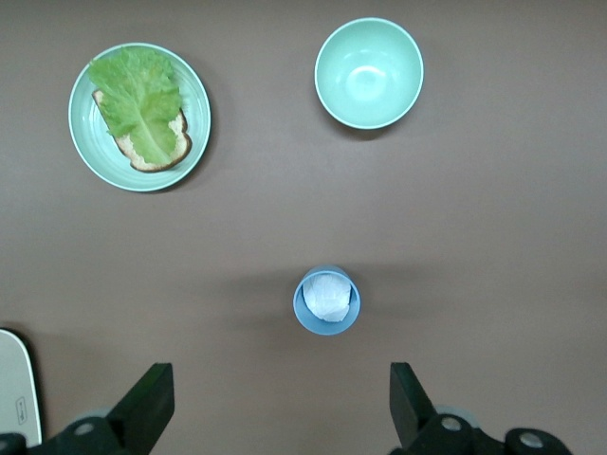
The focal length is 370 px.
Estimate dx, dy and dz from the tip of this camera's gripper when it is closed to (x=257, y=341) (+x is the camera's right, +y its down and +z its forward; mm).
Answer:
(-64, 104, 390)

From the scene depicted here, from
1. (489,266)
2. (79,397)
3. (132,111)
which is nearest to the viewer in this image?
(132,111)

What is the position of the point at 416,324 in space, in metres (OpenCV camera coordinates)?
(0.163, 0.138, 0.542)

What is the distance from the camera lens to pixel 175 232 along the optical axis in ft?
1.779

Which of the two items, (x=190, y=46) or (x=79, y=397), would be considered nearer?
(x=190, y=46)

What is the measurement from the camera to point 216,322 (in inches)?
21.81

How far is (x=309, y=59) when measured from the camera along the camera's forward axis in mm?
510

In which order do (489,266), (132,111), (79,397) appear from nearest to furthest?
(132,111) → (489,266) → (79,397)

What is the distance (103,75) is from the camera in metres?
0.490

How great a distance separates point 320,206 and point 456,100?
0.240 metres

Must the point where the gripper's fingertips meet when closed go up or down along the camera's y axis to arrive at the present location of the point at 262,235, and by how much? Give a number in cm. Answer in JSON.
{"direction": "up", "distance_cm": 5.7}

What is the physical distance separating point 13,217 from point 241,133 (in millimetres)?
370

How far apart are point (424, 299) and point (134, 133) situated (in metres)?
0.471

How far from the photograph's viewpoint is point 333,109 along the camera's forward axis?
48.4cm

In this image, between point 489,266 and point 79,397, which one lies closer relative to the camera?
point 489,266

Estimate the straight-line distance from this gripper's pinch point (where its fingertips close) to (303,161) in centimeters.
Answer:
39.5

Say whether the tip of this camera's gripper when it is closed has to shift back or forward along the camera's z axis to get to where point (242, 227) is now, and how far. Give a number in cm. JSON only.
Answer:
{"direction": "forward", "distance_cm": 37.3}

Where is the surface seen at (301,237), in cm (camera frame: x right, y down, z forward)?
(-0.8, 0.8, 53.6)

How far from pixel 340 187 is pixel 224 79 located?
22.5 centimetres

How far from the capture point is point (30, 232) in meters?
0.552

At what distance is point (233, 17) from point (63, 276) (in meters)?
0.459

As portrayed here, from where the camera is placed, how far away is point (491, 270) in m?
0.529

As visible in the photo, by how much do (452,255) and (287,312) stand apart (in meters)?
0.255

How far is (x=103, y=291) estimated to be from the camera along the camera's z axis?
1.826ft

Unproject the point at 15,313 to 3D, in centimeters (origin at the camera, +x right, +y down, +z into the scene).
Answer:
(-45.2, 12.7, 56.6)

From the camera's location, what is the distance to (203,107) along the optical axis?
0.508 m
